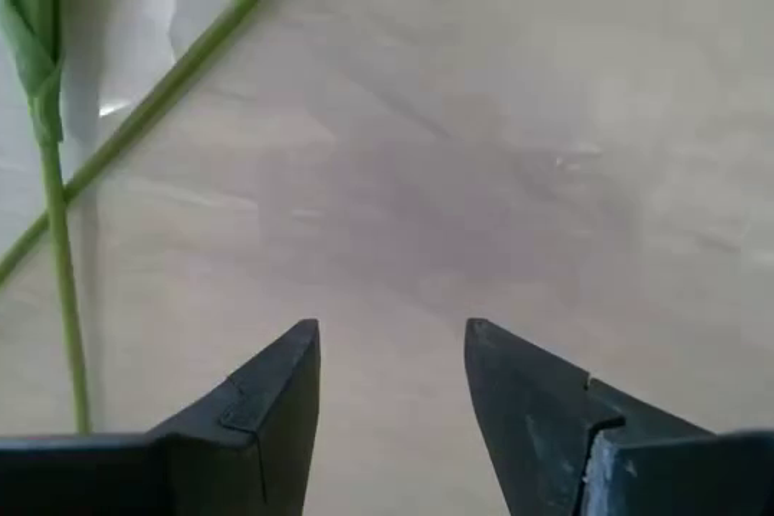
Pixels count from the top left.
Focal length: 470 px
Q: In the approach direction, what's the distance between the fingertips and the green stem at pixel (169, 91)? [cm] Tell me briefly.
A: Something like 3.4 centimeters.
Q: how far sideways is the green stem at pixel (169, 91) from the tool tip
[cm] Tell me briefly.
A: 6.0 centimeters to the left, more or less.
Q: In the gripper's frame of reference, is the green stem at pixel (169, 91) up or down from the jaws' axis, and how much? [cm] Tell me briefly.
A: Target offset 5.4 centimeters up.
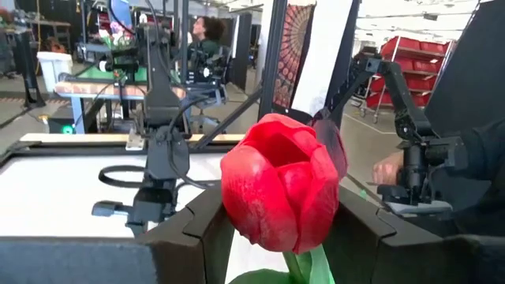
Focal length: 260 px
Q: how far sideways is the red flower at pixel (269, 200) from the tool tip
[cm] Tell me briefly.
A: 0.5 centimeters to the left, more or less.
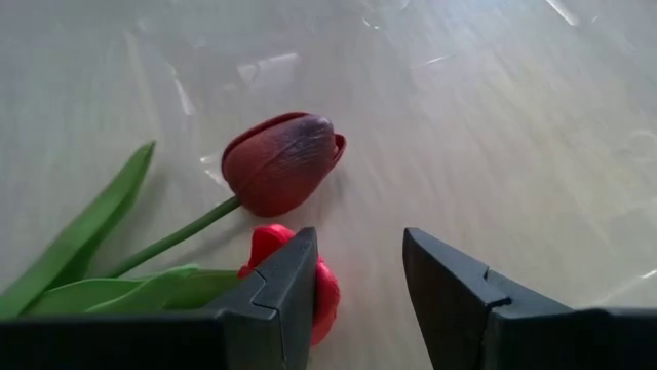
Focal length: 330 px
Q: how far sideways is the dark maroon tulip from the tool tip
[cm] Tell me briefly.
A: 2.8 centimeters to the left, more or less.
